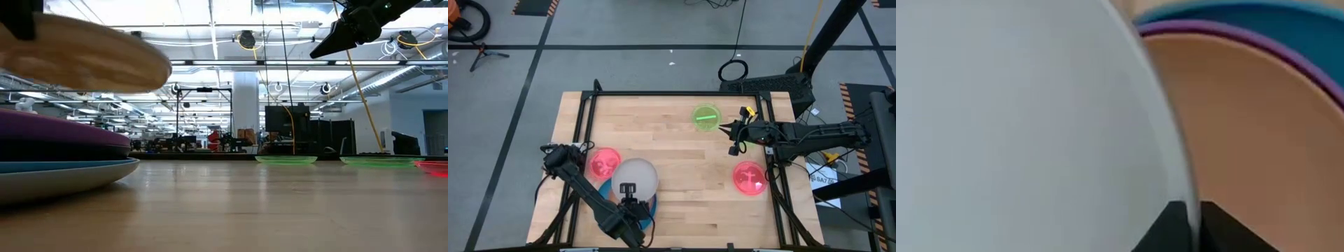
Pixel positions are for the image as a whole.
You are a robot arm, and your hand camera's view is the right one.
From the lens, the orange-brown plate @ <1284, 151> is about 183 mm away.
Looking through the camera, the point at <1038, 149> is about 130 mm away.
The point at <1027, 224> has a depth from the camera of 137 mm.
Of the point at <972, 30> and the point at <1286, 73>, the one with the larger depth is the point at <1286, 73>.
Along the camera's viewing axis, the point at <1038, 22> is 120 mm out.
